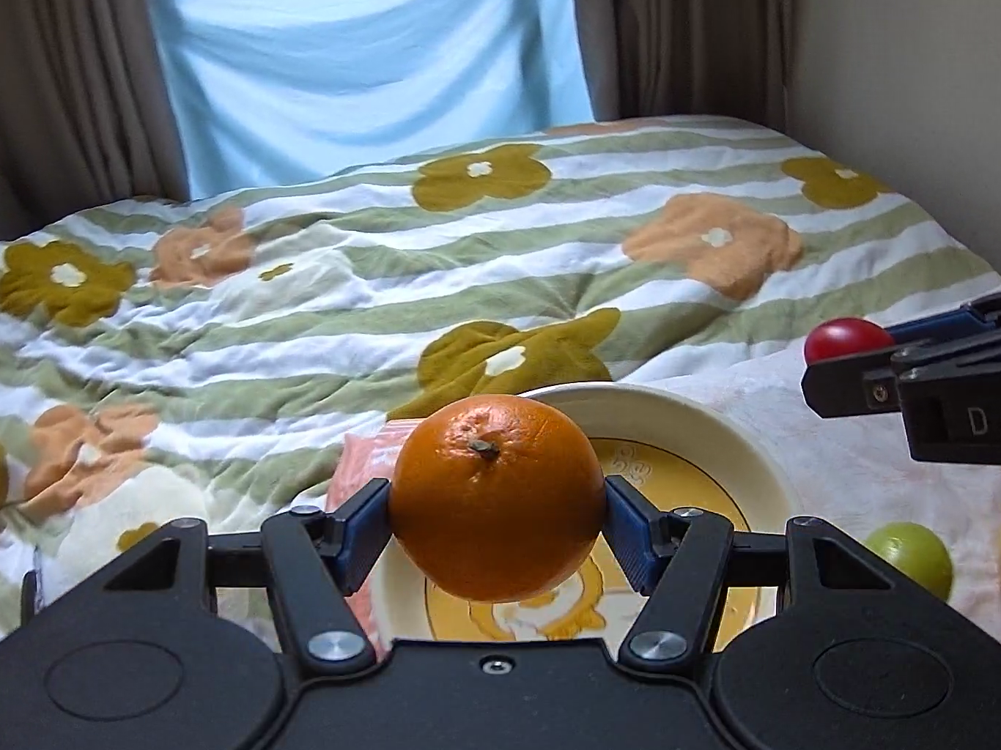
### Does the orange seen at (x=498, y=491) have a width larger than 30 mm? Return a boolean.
True

